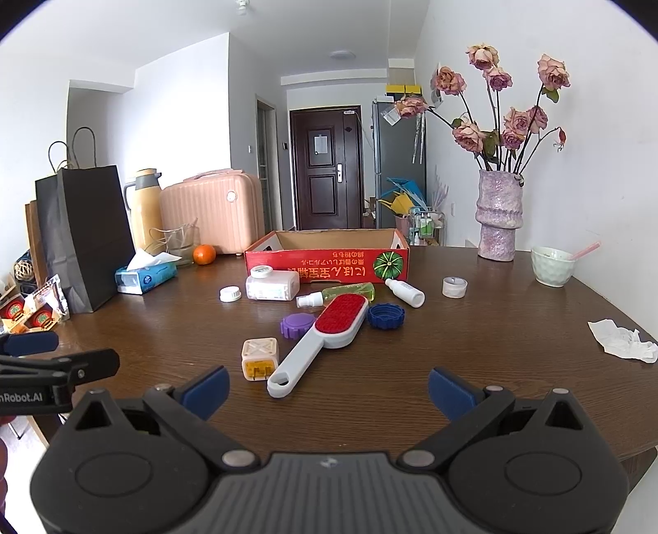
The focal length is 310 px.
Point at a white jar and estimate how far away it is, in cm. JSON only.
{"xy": [266, 284], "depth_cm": 52.7}
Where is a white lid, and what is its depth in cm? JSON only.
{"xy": [229, 293], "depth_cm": 54.8}
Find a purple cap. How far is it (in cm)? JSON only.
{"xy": [295, 325], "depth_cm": 41.7}
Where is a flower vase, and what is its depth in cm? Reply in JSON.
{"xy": [499, 212], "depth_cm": 67.8}
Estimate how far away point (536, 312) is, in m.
0.45
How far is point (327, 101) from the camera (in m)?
4.27
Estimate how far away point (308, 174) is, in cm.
483.8
